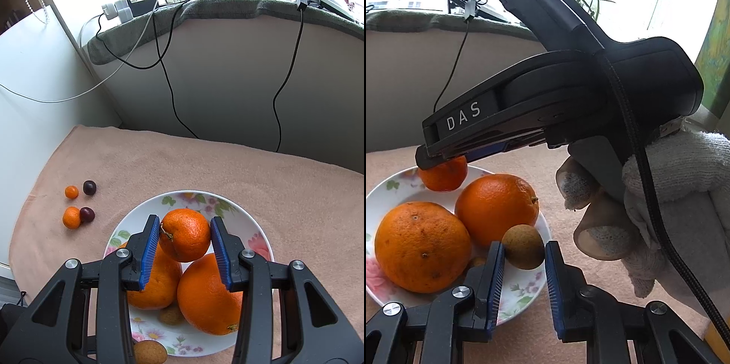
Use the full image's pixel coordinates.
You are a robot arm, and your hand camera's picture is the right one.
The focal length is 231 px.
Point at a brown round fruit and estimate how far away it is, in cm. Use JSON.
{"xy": [523, 247], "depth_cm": 11.5}
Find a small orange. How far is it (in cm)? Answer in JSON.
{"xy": [443, 175], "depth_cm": 17.3}
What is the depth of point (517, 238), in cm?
11.7
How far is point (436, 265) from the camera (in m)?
0.137
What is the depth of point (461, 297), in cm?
7.4
